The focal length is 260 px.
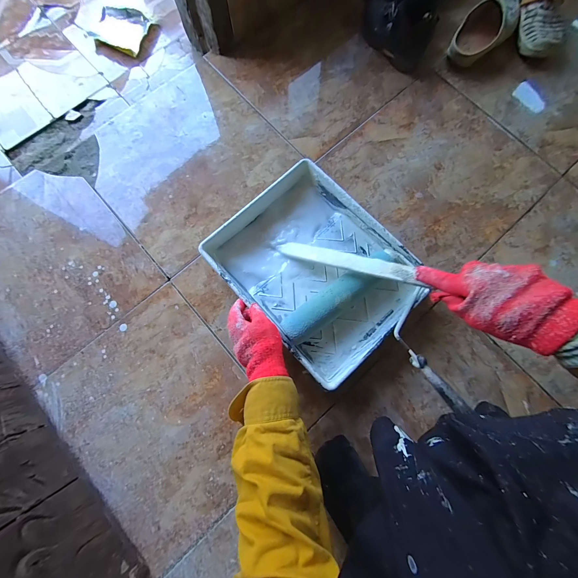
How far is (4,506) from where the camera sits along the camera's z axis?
0.335 meters

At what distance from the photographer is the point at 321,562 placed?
264mm

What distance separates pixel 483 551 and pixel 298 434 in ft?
0.724

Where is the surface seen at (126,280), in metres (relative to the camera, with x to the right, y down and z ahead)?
(-0.336, -0.019, 0.538)

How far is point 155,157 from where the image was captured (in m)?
0.594

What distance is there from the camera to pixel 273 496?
0.284 meters

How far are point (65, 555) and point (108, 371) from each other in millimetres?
256

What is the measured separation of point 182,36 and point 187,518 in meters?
1.114

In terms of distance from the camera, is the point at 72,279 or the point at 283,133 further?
the point at 283,133

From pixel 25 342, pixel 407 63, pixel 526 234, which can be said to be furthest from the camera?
pixel 407 63

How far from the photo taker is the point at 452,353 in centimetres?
51.0

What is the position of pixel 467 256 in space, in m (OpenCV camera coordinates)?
(0.379, -0.068, 0.552)

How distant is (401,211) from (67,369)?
754 mm

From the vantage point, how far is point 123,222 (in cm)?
56.4

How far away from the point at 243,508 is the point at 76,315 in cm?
48.1

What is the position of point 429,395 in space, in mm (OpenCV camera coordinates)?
(267, 203, 493)

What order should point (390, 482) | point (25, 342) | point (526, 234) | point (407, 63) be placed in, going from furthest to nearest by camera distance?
point (407, 63) → point (526, 234) → point (25, 342) → point (390, 482)

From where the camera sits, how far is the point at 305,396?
49.3 cm

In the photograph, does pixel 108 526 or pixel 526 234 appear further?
pixel 526 234

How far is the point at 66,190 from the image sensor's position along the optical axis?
0.577 metres

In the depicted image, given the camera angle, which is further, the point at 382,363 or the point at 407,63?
the point at 407,63

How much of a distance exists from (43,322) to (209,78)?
0.661m

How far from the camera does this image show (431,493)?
0.608ft
